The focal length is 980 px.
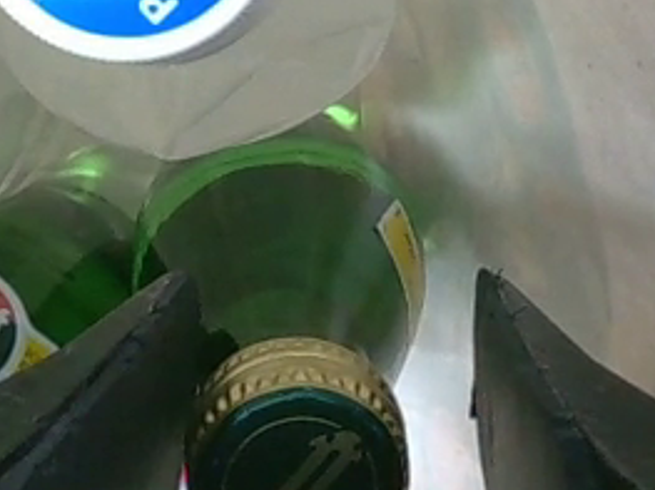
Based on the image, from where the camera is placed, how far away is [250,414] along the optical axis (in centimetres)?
12.0

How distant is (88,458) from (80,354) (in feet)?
0.06

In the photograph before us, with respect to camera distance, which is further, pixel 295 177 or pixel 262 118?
pixel 295 177

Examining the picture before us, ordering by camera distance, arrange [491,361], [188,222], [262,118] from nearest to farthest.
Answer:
[491,361] → [262,118] → [188,222]

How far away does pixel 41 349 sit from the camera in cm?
19.6

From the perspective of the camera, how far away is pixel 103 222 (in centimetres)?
25.8

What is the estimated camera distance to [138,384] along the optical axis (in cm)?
11.3

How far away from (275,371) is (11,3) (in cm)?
5.7

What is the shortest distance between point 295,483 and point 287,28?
0.192 feet

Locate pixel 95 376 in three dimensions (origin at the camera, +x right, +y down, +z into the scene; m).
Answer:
(-0.024, 0.013, 0.102)

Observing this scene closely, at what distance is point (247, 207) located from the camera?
18.0cm

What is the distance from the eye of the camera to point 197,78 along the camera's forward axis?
13.0 centimetres

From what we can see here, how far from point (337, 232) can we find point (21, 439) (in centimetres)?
9.6

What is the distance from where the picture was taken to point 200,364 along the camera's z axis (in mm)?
146

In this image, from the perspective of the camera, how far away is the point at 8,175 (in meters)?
0.17

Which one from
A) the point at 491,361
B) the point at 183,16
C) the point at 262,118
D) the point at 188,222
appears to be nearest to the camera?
the point at 183,16

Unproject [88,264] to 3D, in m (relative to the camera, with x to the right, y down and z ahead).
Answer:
(-0.056, 0.004, 0.233)

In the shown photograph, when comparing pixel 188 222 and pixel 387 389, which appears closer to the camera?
pixel 387 389

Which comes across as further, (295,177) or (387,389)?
(295,177)

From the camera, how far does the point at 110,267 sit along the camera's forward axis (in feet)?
0.79

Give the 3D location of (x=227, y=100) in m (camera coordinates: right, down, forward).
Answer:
(-0.014, -0.020, 0.138)

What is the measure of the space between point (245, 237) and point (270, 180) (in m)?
0.02
